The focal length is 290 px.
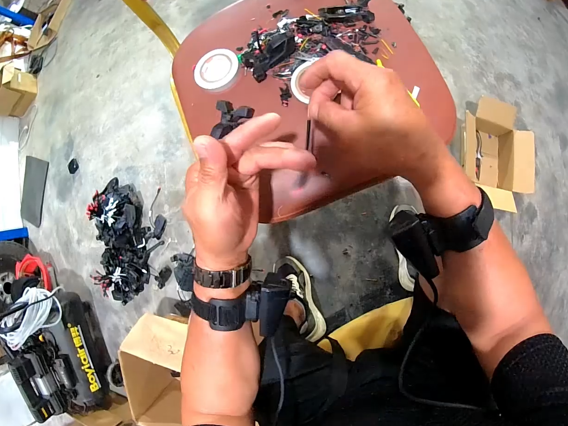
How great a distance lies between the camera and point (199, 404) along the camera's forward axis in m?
0.266

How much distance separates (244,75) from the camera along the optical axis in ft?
1.263

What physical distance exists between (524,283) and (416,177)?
0.161 metres

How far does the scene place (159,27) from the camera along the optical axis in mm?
419

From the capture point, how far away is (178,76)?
0.416 meters

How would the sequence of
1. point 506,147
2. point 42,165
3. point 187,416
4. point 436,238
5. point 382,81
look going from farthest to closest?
point 42,165 → point 506,147 → point 187,416 → point 436,238 → point 382,81

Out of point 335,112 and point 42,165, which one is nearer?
point 335,112

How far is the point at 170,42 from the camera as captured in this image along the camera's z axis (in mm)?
453

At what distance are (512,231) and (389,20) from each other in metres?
0.792

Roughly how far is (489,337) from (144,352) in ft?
2.467

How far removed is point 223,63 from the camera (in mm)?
381

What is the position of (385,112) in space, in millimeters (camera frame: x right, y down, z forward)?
(75, -77, 196)

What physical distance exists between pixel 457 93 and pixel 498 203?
0.382 m

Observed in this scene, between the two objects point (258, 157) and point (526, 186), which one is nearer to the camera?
point (258, 157)

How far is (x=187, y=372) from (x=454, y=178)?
339mm

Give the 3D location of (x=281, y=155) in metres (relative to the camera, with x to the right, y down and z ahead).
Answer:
(-0.002, -0.047, 0.232)

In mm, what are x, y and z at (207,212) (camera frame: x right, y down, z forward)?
(-59, -1, 217)

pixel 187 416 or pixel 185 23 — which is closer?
pixel 187 416

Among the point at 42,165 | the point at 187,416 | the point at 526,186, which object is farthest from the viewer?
the point at 42,165

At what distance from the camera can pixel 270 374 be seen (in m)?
0.349

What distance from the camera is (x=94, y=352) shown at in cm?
90.4

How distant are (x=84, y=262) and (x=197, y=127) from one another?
983 millimetres

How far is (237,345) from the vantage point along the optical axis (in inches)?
11.10
